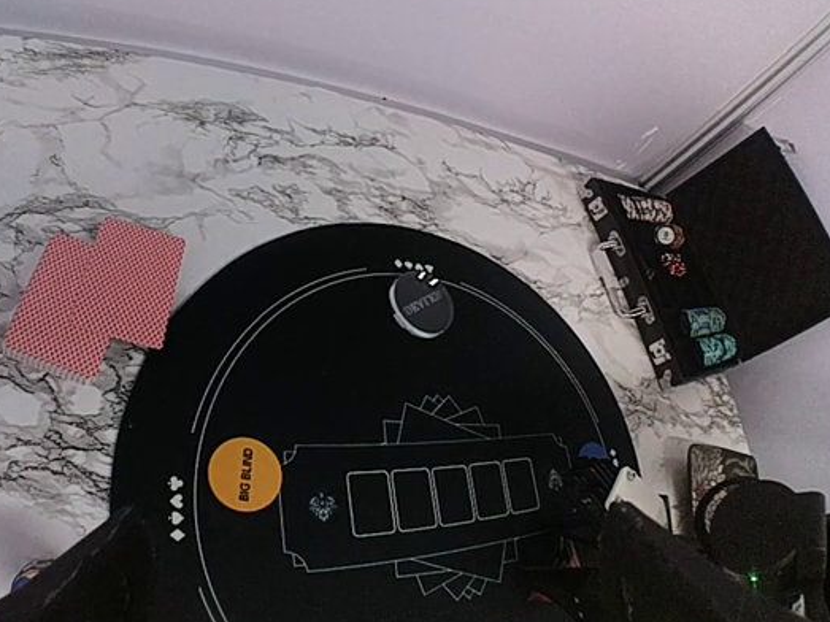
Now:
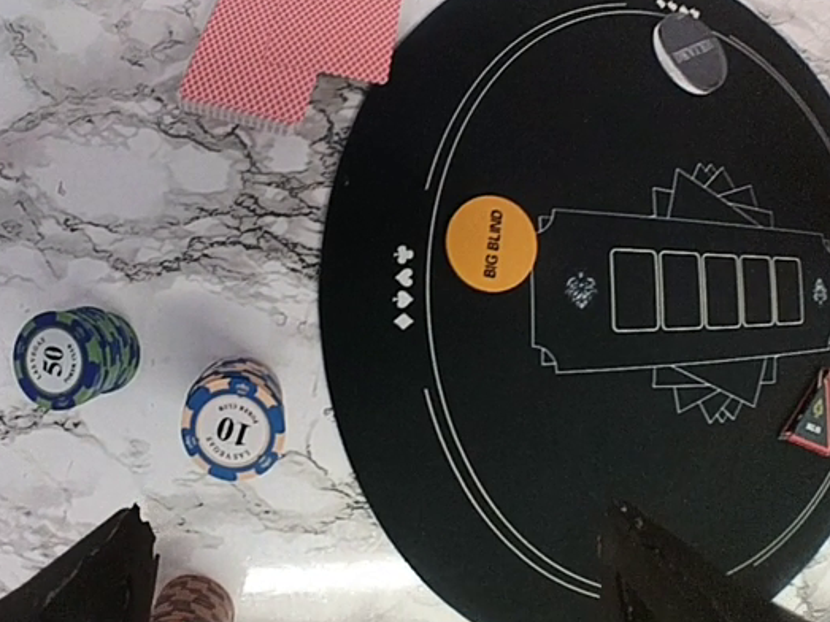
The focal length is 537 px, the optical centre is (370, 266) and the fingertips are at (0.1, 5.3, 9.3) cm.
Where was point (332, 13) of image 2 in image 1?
[123, 287]
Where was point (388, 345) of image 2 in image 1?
[166, 553]
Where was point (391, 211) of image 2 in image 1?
[164, 449]
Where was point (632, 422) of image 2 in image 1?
[381, 606]
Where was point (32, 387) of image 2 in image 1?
out of view
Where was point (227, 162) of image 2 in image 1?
[39, 403]
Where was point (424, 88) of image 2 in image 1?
[192, 349]
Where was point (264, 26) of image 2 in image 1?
[71, 293]
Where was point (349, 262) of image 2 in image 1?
[133, 488]
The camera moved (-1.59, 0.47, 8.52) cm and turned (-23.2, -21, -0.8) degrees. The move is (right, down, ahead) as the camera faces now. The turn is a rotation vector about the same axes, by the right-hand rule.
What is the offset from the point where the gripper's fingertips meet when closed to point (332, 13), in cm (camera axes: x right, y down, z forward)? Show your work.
Match in image 1: (123, 287)
Lens distortion: too large to triangulate
Depth by eye: about 25.9 cm
Right of the camera: about -2.0 cm
Down from the camera: about -13.2 cm
Offset = (right, down, depth) - fingertips = (-2.0, -13.2, 25.9) - (0.1, 5.3, 9.3) = (-2.1, -18.5, 16.6) cm
Between the fingers? no
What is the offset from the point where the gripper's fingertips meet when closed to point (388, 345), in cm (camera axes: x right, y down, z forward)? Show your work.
Match in image 1: (166, 553)
Lens distortion: too large to triangulate
Depth by eye: about 25.5 cm
Right of the camera = (x - centre x) * depth / focal length = (388 - 370) * 25.5 / 537 = 0.9 cm
Down from the camera = (y - centre y) * depth / focal length = (345 - 266) * 25.5 / 537 = 3.8 cm
Offset = (right, down, depth) - fingertips = (0.9, 3.8, 25.5) - (0.1, 5.3, 9.3) = (0.8, -1.5, 16.2) cm
Between the fingers? no
